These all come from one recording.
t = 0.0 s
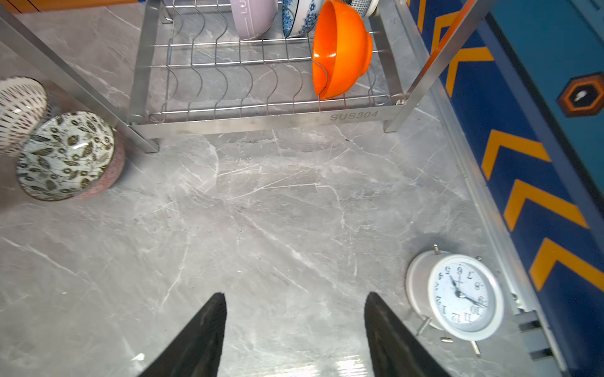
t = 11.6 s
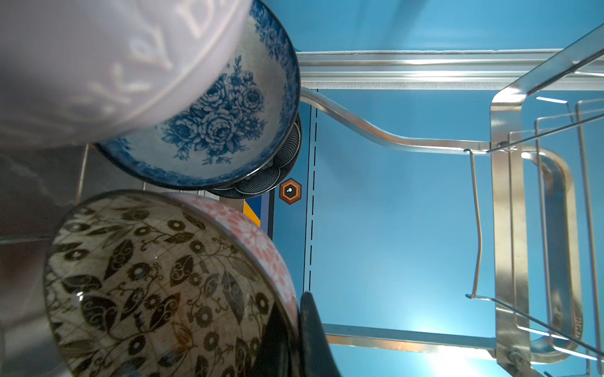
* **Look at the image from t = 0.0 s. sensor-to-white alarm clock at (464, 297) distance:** 9.1 in.
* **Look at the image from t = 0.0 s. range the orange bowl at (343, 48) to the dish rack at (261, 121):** 5.0 in.
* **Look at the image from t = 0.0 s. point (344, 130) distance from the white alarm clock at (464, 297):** 9.9 in.
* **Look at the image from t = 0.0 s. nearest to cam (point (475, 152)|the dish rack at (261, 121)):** The dish rack at (261, 121).
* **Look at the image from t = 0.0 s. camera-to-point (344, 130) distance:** 13.7 in.
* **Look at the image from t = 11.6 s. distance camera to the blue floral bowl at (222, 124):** 6.4 in.
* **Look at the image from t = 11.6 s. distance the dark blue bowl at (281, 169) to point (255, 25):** 4.3 in.
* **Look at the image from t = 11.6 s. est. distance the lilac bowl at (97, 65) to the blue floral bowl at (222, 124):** 5.2 in.
